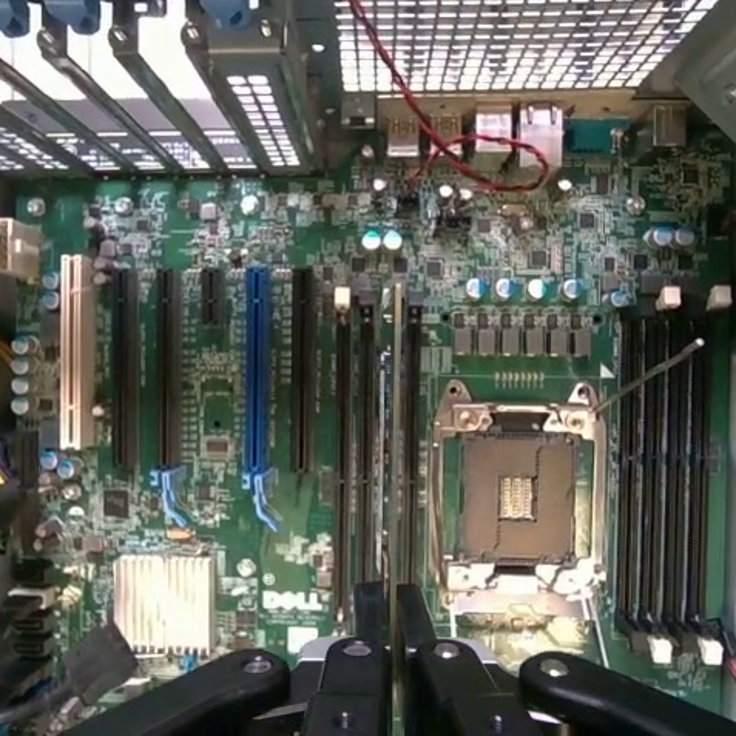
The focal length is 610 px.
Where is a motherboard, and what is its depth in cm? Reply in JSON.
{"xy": [295, 389], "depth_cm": 27.0}
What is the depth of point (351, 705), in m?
0.081
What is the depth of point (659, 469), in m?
0.264
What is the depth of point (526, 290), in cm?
26.8
